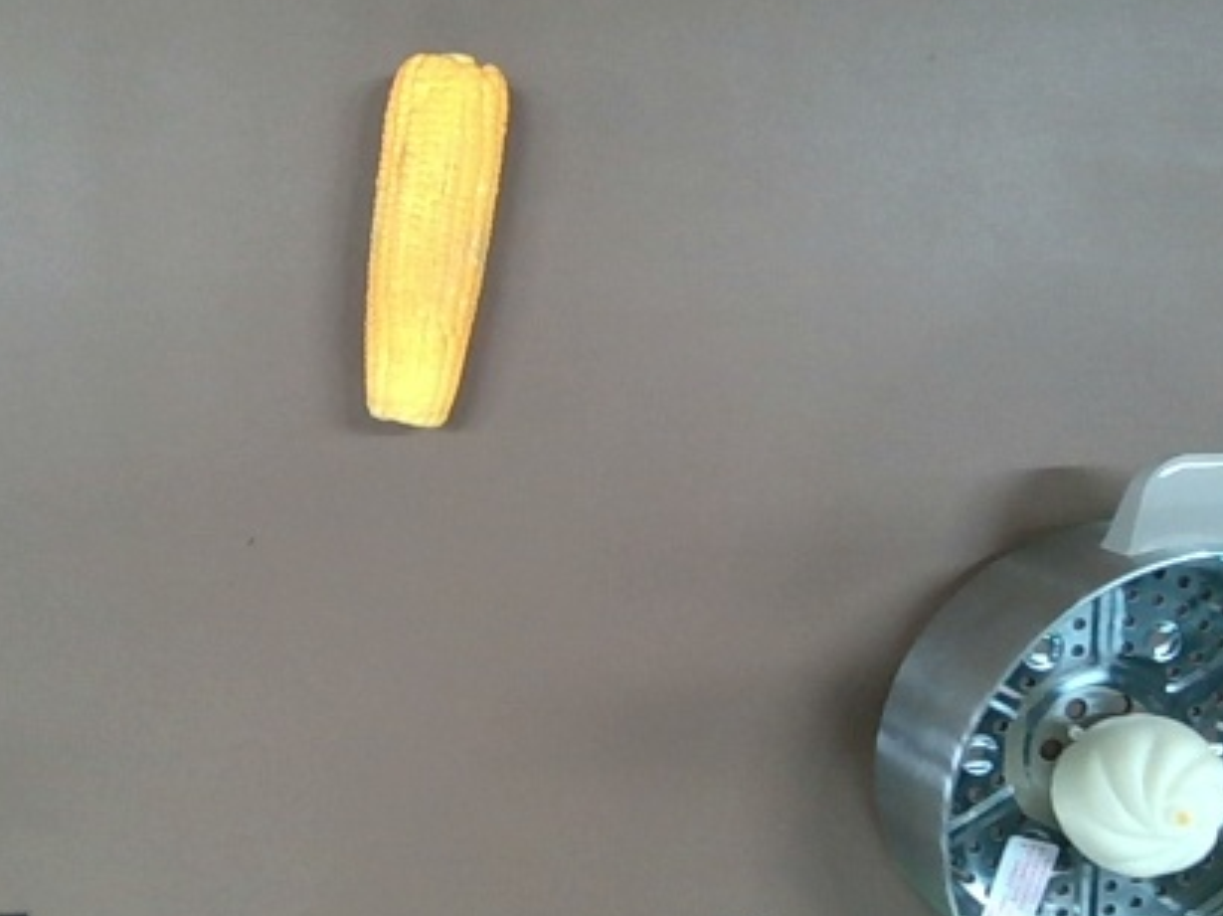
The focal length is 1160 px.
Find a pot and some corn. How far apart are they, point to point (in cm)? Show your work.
Pot: pixel (1164, 622), depth ≈ 57.3 cm
Corn: pixel (442, 138), depth ≈ 47.0 cm
Gap in the image plane ≈ 41.4 cm
Depth gap = 57.3 − 47.0 = 10.3 cm
Straight-line distance = √(gap in the image plane² + depth gap²) = √(41.4² + 10.3²) = 42.7 cm
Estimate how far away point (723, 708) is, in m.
0.57
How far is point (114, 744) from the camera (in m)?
0.56
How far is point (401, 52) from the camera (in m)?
0.51
